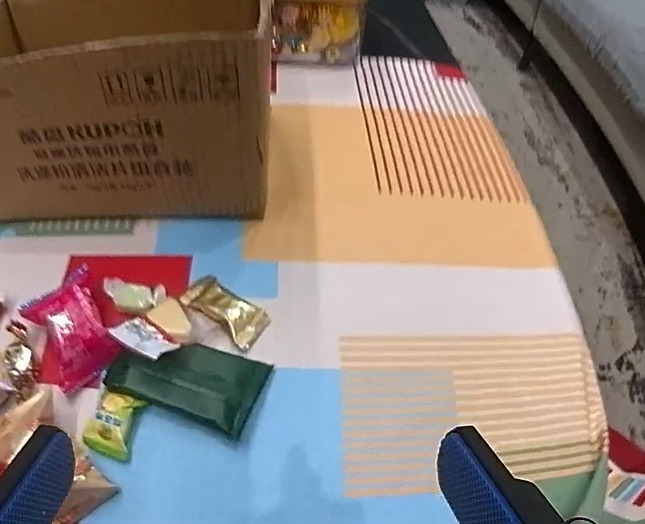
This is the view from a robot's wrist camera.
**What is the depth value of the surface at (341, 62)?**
Roughly 49.2 centimeters.

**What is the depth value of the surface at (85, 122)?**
Roughly 26.1 centimeters.

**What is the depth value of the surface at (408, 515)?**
Roughly 24.2 centimeters.

